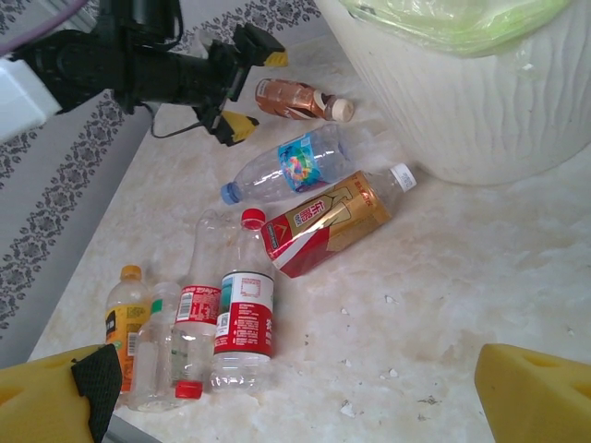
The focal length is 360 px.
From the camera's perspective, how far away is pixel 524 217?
0.348 metres

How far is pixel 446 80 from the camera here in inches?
10.32

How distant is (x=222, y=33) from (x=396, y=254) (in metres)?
0.602

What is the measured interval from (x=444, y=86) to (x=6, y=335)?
0.858m

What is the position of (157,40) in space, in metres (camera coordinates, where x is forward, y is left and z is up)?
(0.370, 0.142, 0.190)

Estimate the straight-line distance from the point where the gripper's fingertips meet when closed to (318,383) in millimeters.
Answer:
311

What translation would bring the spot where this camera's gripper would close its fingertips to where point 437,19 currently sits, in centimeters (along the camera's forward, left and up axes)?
(11.7, -8.2, 15.6)

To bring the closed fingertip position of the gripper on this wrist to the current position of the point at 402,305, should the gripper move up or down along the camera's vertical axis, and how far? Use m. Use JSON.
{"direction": "down", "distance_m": 0.047}

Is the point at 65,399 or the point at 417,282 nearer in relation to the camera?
the point at 65,399

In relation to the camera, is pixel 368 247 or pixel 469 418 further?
pixel 368 247

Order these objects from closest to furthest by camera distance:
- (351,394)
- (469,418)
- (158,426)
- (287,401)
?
(469,418)
(351,394)
(287,401)
(158,426)

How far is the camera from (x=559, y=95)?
26.4 centimetres

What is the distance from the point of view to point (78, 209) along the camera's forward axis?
80.7 cm

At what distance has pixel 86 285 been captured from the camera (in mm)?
691

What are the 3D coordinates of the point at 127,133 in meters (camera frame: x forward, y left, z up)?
(0.903, 0.420, 0.230)

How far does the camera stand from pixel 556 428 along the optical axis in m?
0.067

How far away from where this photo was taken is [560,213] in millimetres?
334

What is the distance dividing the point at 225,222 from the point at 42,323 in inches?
20.23

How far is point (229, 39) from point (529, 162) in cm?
63.3

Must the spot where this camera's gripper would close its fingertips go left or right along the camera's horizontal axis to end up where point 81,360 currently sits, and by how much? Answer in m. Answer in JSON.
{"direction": "left", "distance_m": 0.048}

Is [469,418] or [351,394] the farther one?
[351,394]

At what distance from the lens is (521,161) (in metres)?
0.337

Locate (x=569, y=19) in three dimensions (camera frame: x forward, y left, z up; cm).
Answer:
(20.8, -15.8, 11.9)

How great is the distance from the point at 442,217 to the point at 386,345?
149 mm

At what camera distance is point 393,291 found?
0.381 m

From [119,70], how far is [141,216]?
401 millimetres

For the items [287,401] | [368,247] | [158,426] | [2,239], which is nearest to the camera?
[287,401]
